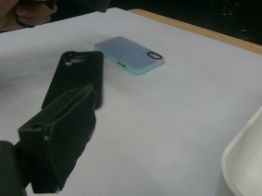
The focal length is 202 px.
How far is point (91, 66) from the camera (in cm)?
34.7
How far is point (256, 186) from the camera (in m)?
0.190
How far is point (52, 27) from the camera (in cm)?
52.4
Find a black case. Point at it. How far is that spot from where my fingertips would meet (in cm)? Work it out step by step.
Where the fingertips would meet: at (175, 96), depth ≈ 11.2 cm
Black case: at (76, 76), depth ≈ 32.2 cm
Ahead = object depth - fingertip depth = 32.2 - 11.2 = 21.0 cm
Right of the fingertips ≈ -14.2 cm
Down from the fingertips ≈ -2.0 cm
Straight-line distance = sqrt(ahead^2 + right^2 + down^2) = sqrt(21.0^2 + (-14.2)^2 + (-2.0)^2) = 25.4 cm
